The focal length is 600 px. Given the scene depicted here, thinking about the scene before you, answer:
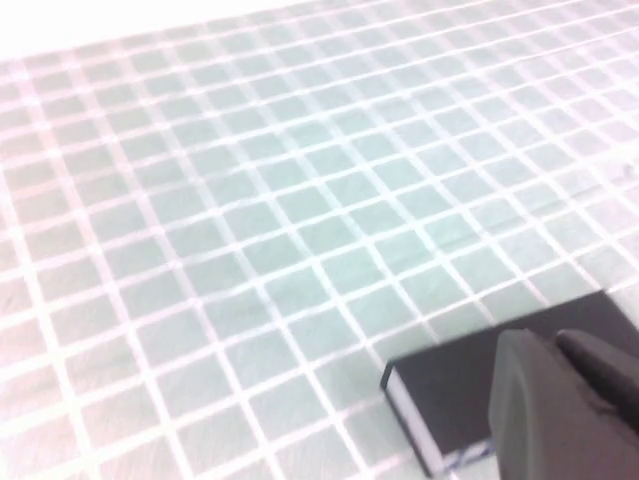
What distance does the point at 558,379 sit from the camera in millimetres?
89

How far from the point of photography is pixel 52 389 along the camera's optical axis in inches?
15.12

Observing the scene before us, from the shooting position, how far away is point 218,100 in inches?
23.21

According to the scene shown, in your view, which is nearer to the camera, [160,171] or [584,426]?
[584,426]

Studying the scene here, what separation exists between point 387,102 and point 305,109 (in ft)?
0.274

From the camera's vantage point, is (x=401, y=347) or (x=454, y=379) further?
(x=401, y=347)

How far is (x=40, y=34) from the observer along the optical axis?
2.089 feet

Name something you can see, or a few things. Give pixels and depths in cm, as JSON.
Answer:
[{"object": "case", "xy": [479, 395], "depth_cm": 35.3}]

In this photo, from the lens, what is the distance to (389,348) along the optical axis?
41.6 cm

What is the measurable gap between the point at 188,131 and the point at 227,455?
1.015ft

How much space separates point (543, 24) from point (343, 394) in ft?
1.768

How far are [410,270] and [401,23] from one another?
36.3 cm

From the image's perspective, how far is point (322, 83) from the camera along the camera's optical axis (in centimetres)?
61.6

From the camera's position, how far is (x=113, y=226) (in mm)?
476

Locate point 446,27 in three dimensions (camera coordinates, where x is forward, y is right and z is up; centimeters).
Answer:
(69.5, 15.0, 25.3)

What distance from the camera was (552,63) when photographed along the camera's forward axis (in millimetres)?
657

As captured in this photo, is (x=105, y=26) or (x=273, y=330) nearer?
(x=273, y=330)

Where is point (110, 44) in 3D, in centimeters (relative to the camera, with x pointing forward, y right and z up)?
(64.1, -21.6, 21.5)
